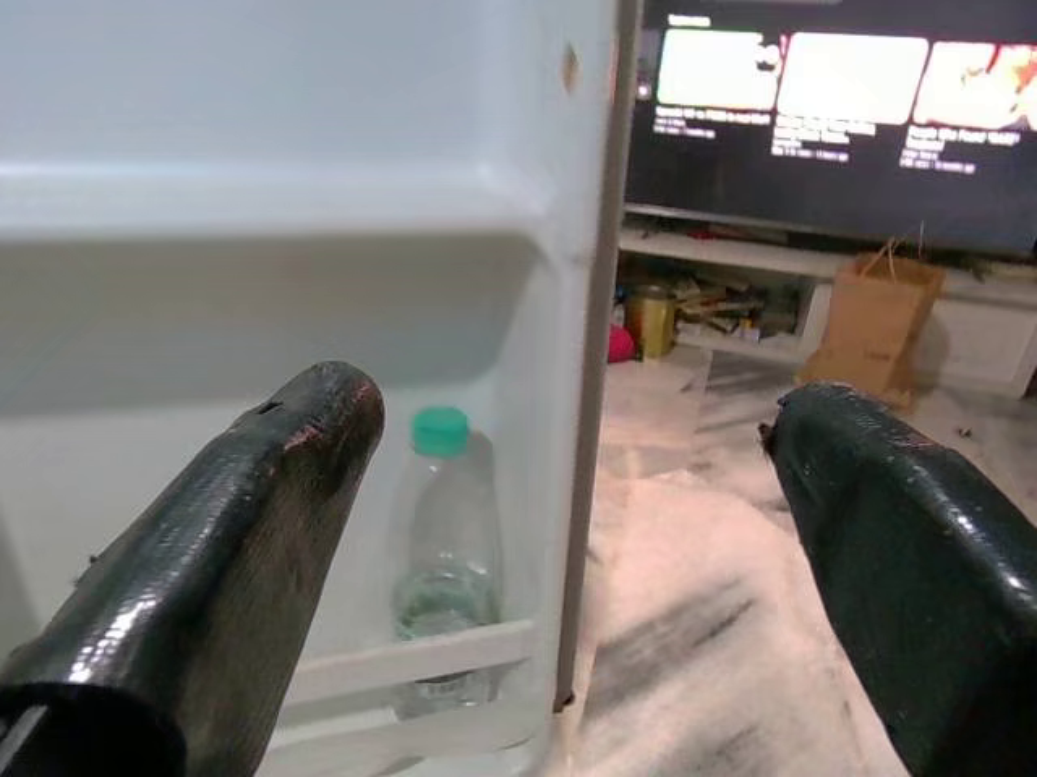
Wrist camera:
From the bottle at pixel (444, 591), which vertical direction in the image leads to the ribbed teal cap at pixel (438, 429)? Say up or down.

Up

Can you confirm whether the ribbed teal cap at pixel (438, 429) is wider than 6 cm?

No

